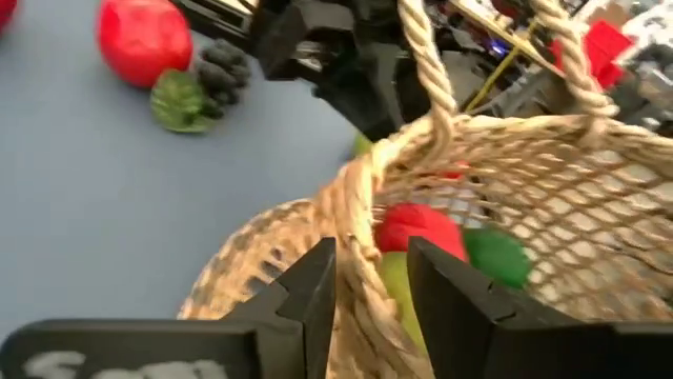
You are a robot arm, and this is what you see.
[request] The point at (348, 79) is how far from the camera (millimetres)?
[reply] About 207mm
[request] The point at (107, 124) is how far from the camera (millimetres)?
[reply] About 282mm
[request] The point at (210, 242) is how far from the camera (millimetres)?
[reply] About 262mm
[request] The point at (162, 72) is how far from the camera (millimetres)?
[reply] About 292mm
[request] The point at (166, 167) is how far from the camera (millimetres)?
[reply] About 285mm
[request] The point at (151, 197) is how far from the camera (millimetres)?
[reply] About 262mm
[request] How far does the camera sit from the point at (486, 321) (millimetres)?
[reply] About 60mm
[request] Distance, the point at (210, 242) to the point at (486, 321) (millimetres)?
[reply] About 237mm
